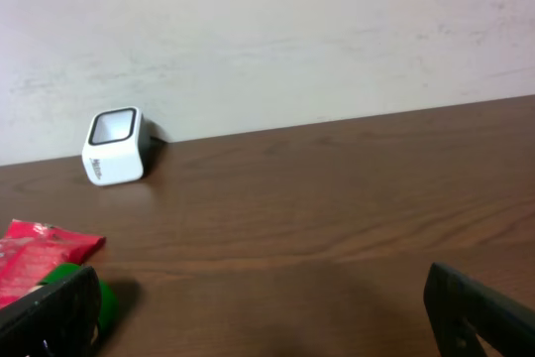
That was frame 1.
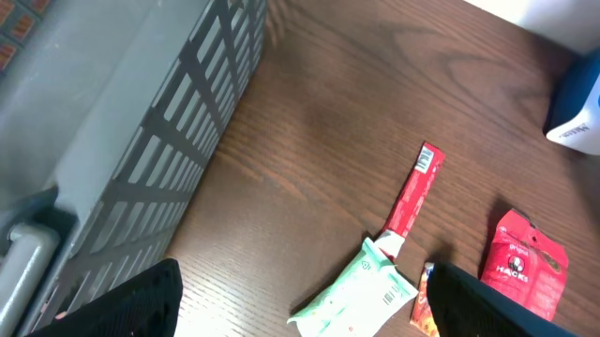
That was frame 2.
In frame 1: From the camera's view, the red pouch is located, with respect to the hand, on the left.
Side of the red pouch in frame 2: right.
